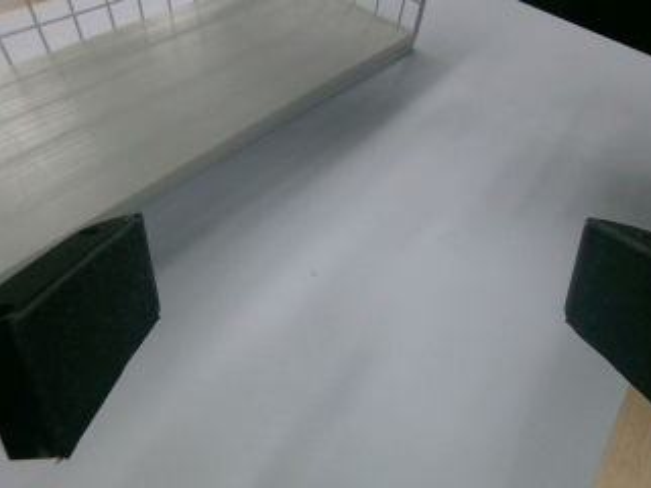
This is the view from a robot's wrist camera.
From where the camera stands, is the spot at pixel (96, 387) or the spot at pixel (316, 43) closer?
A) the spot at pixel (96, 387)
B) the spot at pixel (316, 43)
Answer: A
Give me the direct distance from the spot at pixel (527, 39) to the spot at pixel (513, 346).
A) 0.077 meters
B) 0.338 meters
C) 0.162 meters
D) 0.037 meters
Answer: B
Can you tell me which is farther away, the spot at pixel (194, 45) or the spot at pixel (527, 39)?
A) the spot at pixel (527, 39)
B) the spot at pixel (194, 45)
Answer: A
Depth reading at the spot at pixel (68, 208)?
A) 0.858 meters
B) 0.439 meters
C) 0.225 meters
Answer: C
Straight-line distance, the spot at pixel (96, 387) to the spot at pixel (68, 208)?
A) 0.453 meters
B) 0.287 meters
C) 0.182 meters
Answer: C
